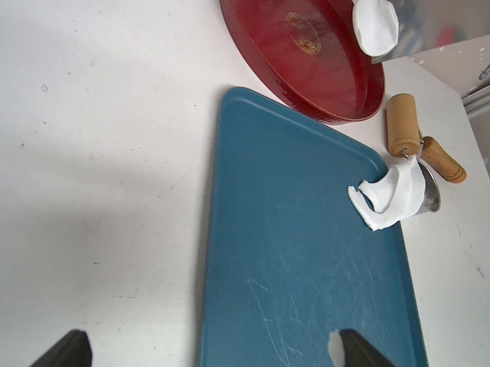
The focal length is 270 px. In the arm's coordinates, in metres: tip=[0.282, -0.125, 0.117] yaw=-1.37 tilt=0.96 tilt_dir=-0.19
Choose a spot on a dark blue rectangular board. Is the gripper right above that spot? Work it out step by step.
Dark blue rectangular board: at (306, 275)
Going straight down, the gripper lands at: (141, 324)
Error right in the picture ~ 0.149 m
Error up in the picture ~ 0.035 m
Picture right, in the arm's axes = (cos(yaw), sin(yaw)) = (cos(-1.37), sin(-1.37)) = (0.199, -0.980)
Picture up, in the arm's axes = (-sin(yaw), cos(yaw)) = (0.980, 0.199)
Move = error right * picture right + error up * picture up = 0.149 * (0.199, -0.980) + 0.035 * (0.980, 0.199) = (0.064, -0.139) m
Target = tip + move = (0.282, -0.125) + (0.064, -0.139) = (0.346, -0.264) m
Distance to move = sqrt(0.064**2 + (-0.139)**2) = 0.153 m
Lined up (within 0.02 m)? 0.153 >= 0.02, so no
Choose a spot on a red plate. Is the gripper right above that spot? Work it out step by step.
Red plate: at (285, 4)
Going straight down, the gripper lands at: (141, 324)
Error right in the picture ~ 0.172 m
Error up in the picture ~ 0.404 m
Picture right, in the arm's axes = (cos(yaw), sin(yaw)) = (cos(-1.37), sin(-1.37)) = (0.199, -0.980)
Picture up, in the arm's axes = (-sin(yaw), cos(yaw)) = (0.980, 0.199)
Move = error right * picture right + error up * picture up = 0.172 * (0.199, -0.980) + 0.404 * (0.980, 0.199) = (0.430, -0.088) m
Target = tip + move = (0.282, -0.125) + (0.430, -0.088) = (0.712, -0.213) m
Distance to move = sqrt(0.430**2 + (-0.088)**2) = 0.439 m
Lined up (within 0.02 m)? 0.439 >= 0.02, so no
